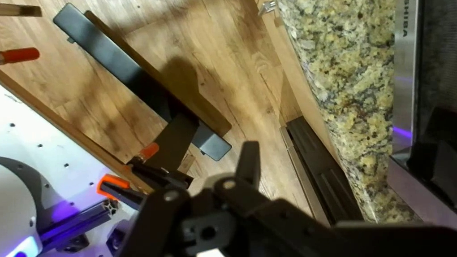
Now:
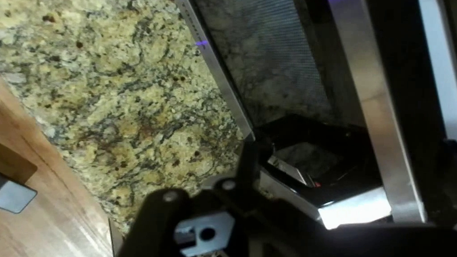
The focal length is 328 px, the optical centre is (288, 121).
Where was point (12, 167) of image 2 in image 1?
[215, 123]
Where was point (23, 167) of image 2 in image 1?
[222, 124]
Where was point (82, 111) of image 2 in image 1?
[350, 80]
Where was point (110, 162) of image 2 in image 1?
[364, 131]
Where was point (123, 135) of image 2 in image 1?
[379, 107]
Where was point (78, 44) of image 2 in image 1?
[359, 15]
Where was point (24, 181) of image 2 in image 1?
[222, 135]
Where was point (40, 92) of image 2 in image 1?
[323, 59]
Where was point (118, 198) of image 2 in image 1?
[363, 166]
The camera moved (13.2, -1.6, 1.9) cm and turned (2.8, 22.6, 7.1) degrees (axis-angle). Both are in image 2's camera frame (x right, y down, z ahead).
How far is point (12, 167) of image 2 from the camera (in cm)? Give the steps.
Match in image 1: (215, 123)
Lens distortion: small
With the camera's turn undone = (215, 123) rotated by (-2.8, -22.6, -7.1) degrees = (59, 161)
Parallax in x = 59 − 12 = 47 px
Pixels from centre = 59 − 288 = -229 px
Depth = (focal length × move right − pixels from centre × move ahead) ÷ parallax = (328 × 13.2 − (-229) × 1.9) ÷ 47 = (4329.6 − (-435.1)) ÷ 47 = 4764.7 ÷ 47 = 101.4 cm
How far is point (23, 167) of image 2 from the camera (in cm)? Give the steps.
Match in image 1: (222, 124)
Lens distortion: small
With the camera's turn undone = (222, 124) rotated by (-2.8, -22.6, -7.1) degrees = (69, 161)
Parallax in x = 69 − 23 = 46 px
Pixels from centre = 69 − 288 = -219 px
Depth = (focal length × move right − pixels from centre × move ahead) ÷ parallax = (328 × 13.2 − (-219) × 1.9) ÷ 46 = (4329.6 − (-416.1)) ÷ 46 = 4745.7 ÷ 46 = 103.2 cm
